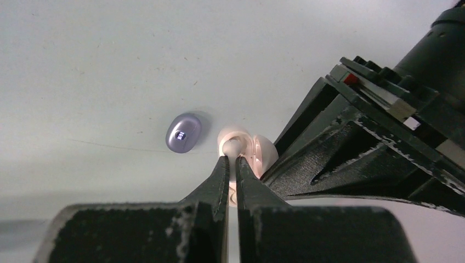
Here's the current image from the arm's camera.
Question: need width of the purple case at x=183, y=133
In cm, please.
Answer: Roughly 4.7 centimeters

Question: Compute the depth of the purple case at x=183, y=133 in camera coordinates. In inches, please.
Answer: Roughly 13.9 inches

